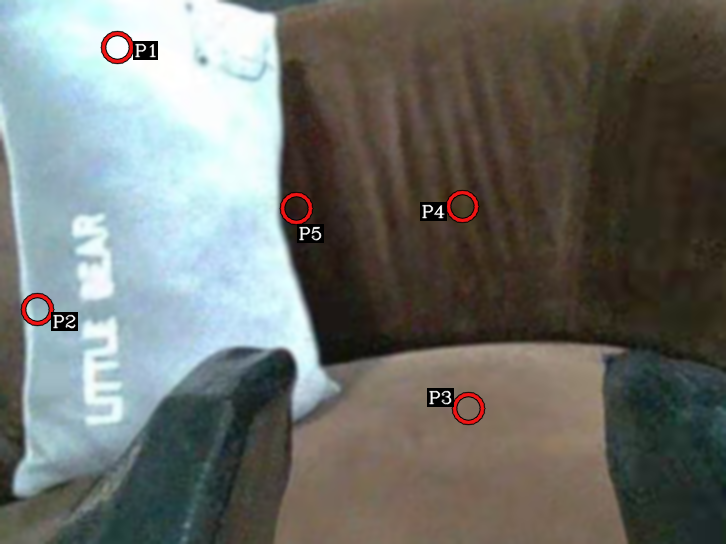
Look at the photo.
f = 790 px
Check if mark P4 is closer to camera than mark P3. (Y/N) N
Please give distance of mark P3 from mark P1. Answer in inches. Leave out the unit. 15.2
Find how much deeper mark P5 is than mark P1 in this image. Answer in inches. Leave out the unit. 7.0
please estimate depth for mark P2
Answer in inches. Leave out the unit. 22.7
